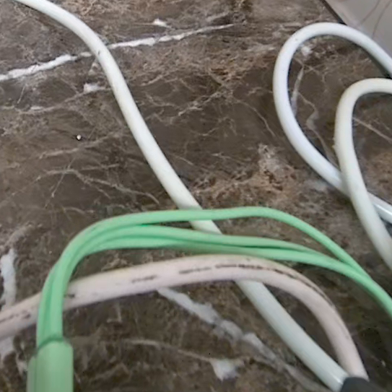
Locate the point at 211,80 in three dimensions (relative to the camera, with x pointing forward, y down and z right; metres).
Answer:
(0.272, -0.061, 0.007)

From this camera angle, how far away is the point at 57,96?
237 mm

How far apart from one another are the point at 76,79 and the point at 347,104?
0.450ft

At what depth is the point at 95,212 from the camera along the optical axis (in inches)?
8.18

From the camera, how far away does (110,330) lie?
0.183m

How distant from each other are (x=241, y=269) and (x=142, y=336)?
0.051 m

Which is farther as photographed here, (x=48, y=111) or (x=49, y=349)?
(x=48, y=111)

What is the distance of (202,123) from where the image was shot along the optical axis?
252 mm

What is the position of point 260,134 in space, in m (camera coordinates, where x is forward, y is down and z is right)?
(0.258, -0.031, 0.031)

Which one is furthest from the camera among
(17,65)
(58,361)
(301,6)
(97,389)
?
(301,6)

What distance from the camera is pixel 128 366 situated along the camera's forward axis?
0.179 m

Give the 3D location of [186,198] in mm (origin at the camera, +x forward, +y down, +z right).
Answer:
(198, 0, -6)

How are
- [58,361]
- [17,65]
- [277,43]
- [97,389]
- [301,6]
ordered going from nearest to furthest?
[58,361] → [97,389] → [17,65] → [277,43] → [301,6]

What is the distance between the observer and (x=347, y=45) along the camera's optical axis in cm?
31.8

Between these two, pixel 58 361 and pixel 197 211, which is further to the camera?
pixel 197 211

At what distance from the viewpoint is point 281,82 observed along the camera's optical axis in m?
0.259

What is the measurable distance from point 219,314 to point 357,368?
0.047 m

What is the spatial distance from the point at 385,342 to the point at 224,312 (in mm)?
62

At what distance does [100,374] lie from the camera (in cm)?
17.4

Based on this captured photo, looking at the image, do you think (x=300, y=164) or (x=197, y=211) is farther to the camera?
(x=300, y=164)

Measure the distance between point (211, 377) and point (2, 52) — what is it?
7.14 inches

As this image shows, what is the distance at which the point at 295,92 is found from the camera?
28.2 cm

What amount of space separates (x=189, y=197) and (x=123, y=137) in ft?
0.181
